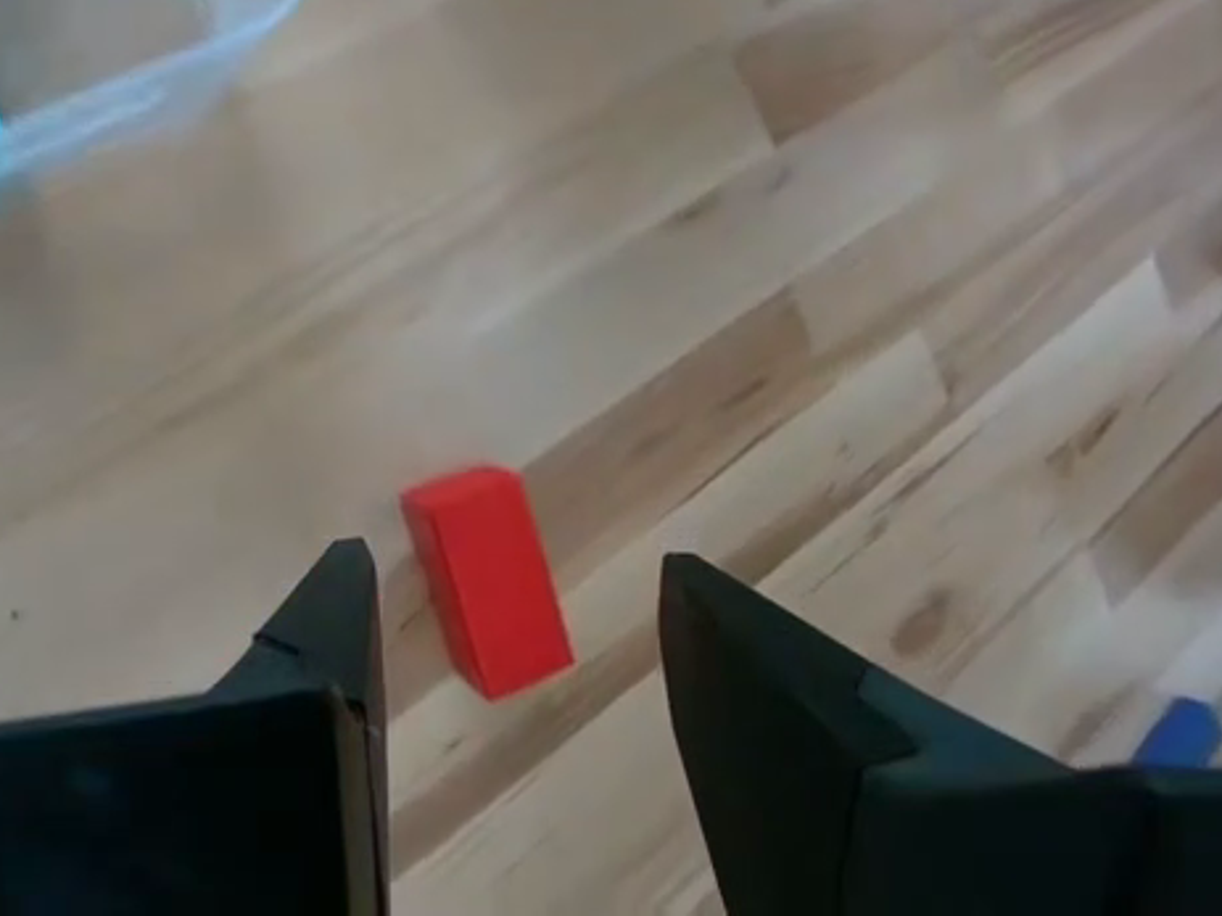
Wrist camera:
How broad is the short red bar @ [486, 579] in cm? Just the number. 3.9
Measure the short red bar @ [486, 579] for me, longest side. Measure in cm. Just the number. 6.6
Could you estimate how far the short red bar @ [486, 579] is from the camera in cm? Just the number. 24.4
